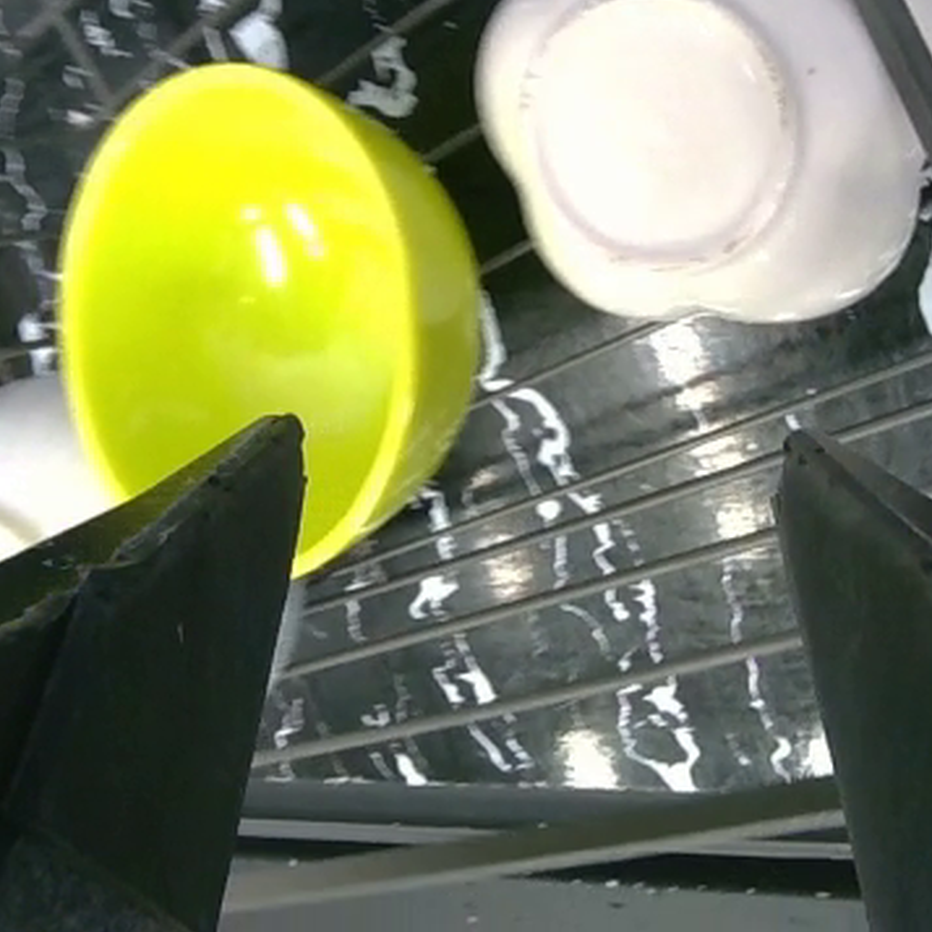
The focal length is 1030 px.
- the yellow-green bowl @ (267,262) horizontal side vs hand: left
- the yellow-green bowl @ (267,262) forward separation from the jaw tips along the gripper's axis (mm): 94
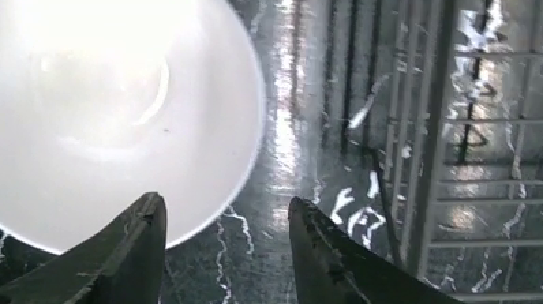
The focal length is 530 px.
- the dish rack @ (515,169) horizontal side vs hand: right
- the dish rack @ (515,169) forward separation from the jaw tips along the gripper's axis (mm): 86
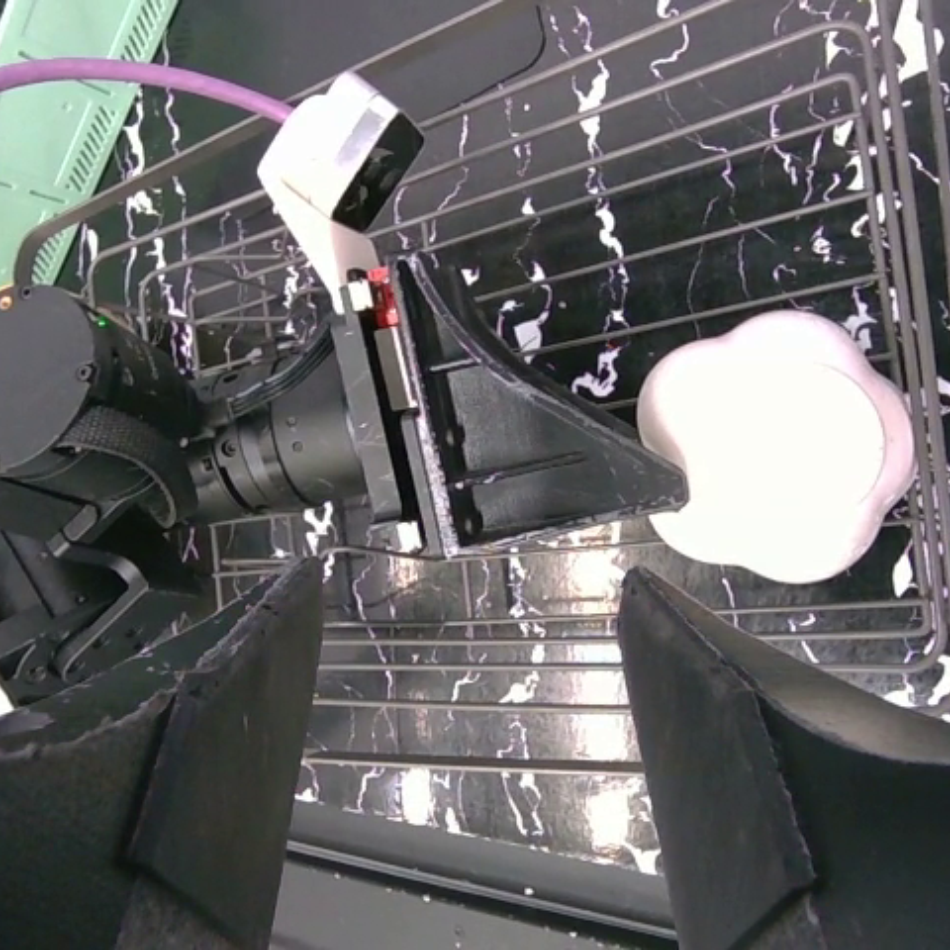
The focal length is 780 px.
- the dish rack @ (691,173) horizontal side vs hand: right
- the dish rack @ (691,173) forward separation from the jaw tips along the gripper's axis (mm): 238
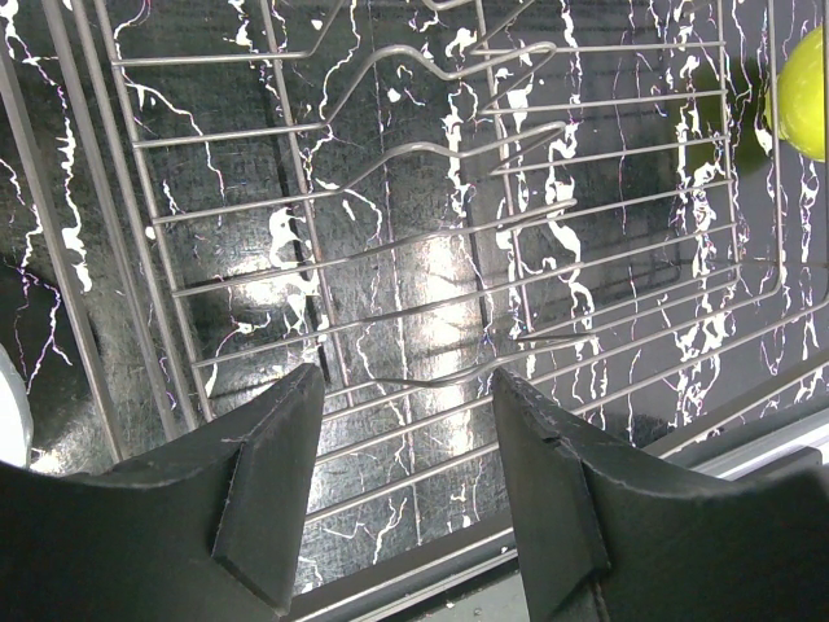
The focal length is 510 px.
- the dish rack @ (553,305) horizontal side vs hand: right
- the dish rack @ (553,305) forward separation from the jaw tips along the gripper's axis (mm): 131
